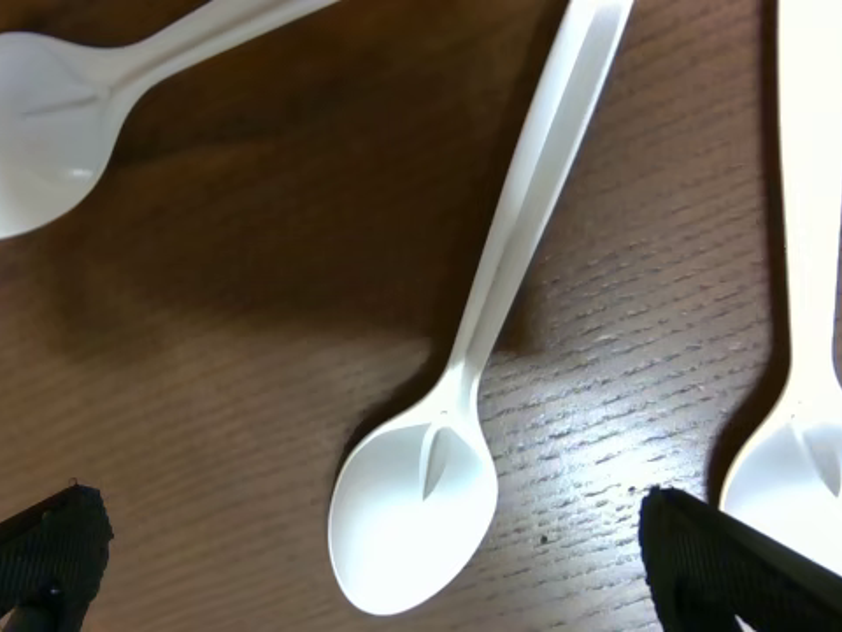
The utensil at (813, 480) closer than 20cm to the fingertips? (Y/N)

Y.

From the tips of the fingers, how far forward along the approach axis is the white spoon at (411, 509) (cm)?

3.0cm.

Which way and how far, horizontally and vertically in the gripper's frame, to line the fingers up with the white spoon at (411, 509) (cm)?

1.1cm to the right; 2.8cm down.

